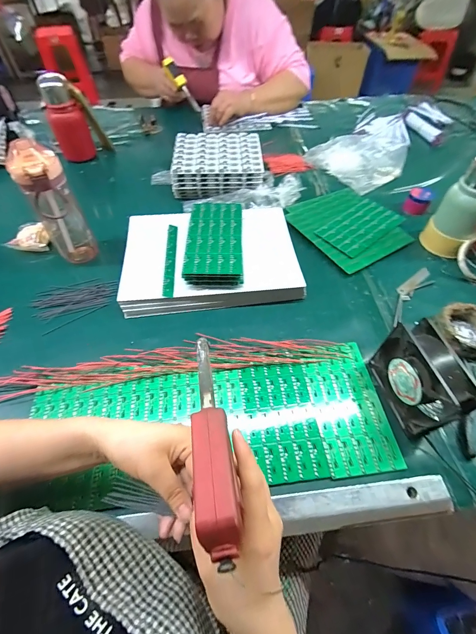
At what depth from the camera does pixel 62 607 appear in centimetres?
21.2

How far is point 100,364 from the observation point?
1.513ft

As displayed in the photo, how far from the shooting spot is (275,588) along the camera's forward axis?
22.5 centimetres

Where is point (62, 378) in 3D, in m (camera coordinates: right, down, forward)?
(-0.265, 0.093, 0.448)

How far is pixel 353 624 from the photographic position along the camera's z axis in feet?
2.464

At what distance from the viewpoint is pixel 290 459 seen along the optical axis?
1.284 ft

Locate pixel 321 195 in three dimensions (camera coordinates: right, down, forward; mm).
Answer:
(203, -296, 721)

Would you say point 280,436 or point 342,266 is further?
point 342,266

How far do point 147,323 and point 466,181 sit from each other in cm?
62.1

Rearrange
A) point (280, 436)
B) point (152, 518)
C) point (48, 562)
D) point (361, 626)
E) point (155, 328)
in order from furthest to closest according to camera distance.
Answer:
point (361, 626) → point (155, 328) → point (280, 436) → point (152, 518) → point (48, 562)

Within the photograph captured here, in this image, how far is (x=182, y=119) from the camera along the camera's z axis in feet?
2.983

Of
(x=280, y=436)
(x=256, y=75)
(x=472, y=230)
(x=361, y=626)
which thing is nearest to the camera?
(x=280, y=436)

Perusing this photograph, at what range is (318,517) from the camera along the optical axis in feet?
1.137

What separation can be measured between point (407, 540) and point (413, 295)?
647 mm

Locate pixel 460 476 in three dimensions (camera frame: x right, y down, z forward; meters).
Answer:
(0.283, 0.203, 0.376)

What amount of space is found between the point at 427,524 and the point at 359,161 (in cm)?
94.4

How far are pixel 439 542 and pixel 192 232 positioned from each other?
0.904 metres

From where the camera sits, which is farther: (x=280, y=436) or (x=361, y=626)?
(x=361, y=626)

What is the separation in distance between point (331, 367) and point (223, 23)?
1041mm

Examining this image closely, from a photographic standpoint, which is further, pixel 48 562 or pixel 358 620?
pixel 358 620

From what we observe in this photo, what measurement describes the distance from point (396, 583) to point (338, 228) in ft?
2.935

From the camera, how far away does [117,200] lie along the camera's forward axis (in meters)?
0.829

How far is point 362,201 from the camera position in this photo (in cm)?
69.8
